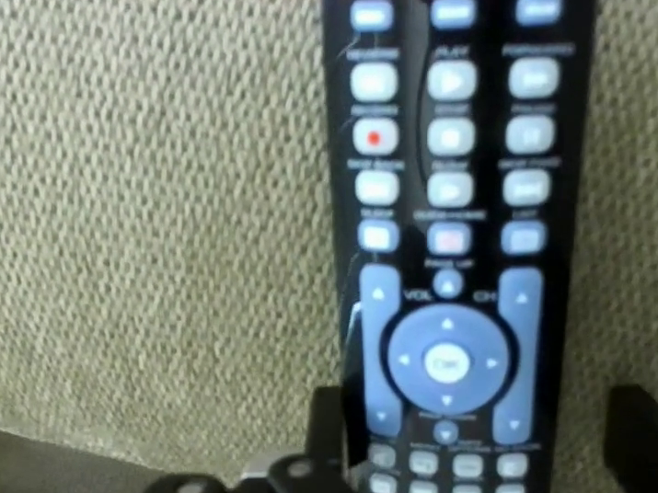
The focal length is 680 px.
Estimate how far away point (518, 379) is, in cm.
13.7
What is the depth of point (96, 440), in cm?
21.0
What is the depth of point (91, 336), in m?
0.184
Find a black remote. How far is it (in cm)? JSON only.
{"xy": [457, 72], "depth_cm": 11.4}
